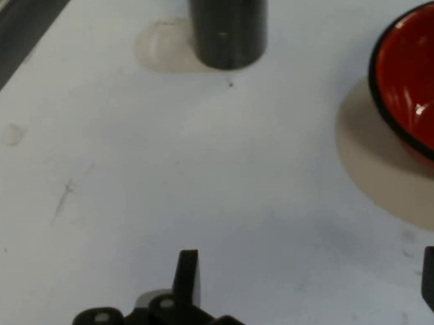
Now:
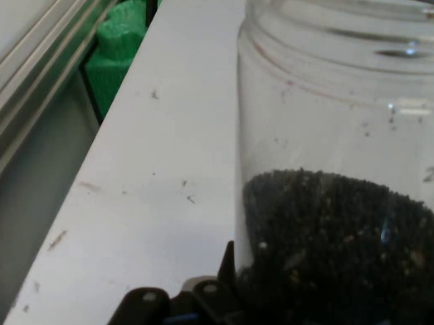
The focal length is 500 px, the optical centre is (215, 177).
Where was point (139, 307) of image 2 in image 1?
on the gripper
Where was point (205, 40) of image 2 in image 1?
out of view
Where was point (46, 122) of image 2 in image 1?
out of view
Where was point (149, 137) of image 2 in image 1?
out of view
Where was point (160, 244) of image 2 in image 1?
out of view
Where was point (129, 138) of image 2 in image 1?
out of view
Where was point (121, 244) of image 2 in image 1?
out of view
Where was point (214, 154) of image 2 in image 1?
out of view
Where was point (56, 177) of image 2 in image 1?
out of view
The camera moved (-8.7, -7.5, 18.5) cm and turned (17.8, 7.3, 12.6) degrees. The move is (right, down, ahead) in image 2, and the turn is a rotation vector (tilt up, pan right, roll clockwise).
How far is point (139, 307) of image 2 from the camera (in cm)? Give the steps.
Match in image 1: it moves with the camera, so can't triangulate
Estimated depth ≈ 12.5 cm
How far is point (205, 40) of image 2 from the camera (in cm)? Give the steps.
Match in image 1: out of view, so can't triangulate
Estimated depth ≈ 55.4 cm
